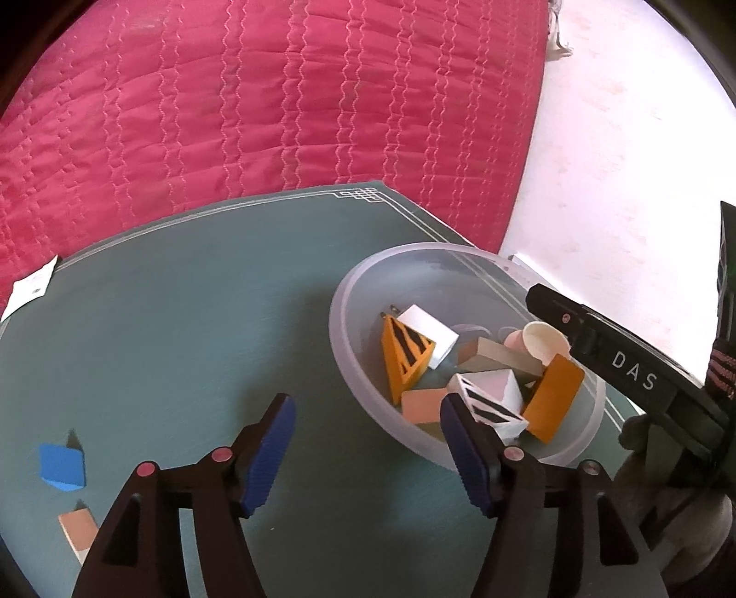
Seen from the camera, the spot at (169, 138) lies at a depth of 11.0 inches.
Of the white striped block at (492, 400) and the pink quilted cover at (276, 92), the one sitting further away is the pink quilted cover.
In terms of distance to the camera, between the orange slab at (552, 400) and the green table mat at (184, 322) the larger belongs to the green table mat.
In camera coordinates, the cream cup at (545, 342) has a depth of 7.9 inches.
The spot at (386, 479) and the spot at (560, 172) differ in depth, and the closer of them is the spot at (386, 479).
